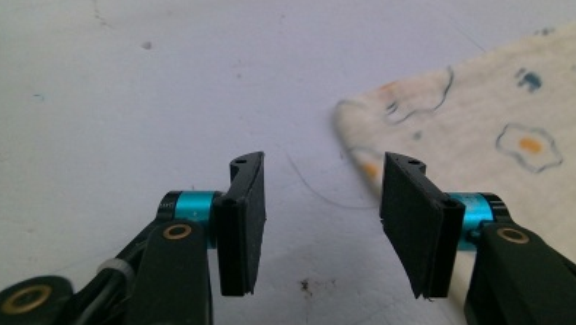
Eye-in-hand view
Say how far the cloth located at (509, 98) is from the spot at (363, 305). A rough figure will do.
0.14 metres
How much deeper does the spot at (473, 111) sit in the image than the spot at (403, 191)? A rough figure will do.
0.08 metres
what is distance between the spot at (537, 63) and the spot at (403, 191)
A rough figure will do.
0.17 metres
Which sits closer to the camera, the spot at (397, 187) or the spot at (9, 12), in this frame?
the spot at (397, 187)
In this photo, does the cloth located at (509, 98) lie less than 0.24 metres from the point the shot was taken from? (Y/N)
Y
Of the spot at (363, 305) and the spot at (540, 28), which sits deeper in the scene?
the spot at (540, 28)
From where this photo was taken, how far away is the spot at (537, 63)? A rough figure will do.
0.19 metres
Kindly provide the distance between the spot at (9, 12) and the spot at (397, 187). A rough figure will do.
0.24 metres
